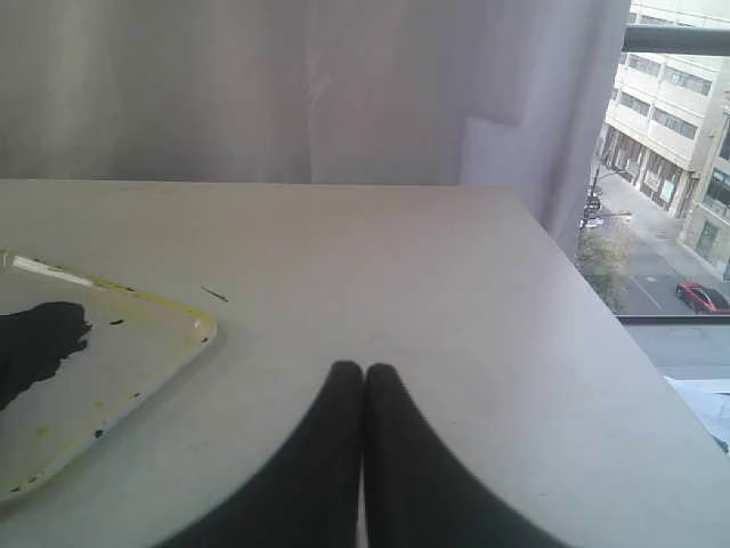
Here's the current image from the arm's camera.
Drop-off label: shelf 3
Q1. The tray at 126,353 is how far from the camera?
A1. 41.2 centimeters.

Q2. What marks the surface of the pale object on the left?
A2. It has yellow smears and dark spots on it.

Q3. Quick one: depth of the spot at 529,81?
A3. 75.4 centimeters.

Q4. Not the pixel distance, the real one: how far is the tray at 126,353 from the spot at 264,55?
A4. 44.3 centimeters.

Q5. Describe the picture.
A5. A dark gripper points over a pale table holding a stained tray-like object, with a light curtain behind and a street with a red car visible through the window on the right.

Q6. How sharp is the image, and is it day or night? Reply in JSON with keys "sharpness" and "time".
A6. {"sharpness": "slightly soft", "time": "day"}

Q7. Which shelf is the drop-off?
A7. The drop-off is shelf 3.

